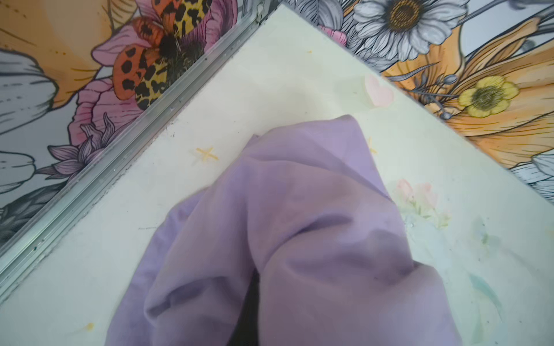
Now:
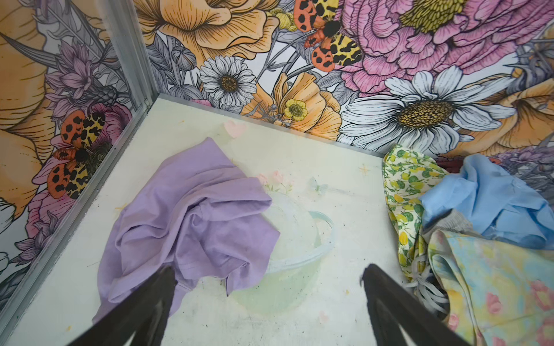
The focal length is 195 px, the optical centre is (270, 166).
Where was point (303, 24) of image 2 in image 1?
out of view
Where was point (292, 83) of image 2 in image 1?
[532, 46]
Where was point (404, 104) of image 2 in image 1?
out of view
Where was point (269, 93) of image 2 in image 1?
[464, 53]
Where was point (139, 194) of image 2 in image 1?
[253, 148]
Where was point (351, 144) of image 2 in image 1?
[531, 185]
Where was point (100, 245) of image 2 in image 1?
[164, 202]
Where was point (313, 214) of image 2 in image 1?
[474, 281]
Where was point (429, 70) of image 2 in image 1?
out of view
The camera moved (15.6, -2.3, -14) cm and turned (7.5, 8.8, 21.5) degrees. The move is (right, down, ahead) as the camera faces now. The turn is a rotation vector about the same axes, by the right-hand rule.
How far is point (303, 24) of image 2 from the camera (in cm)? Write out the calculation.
In image 1: out of view, so can't triangulate
Depth by eye: about 33.7 cm
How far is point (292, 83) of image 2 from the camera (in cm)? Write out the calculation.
In image 1: (532, 46)
Lens distortion: small, but non-square pixels can throw off triangulation
Depth by eye: about 42.7 cm
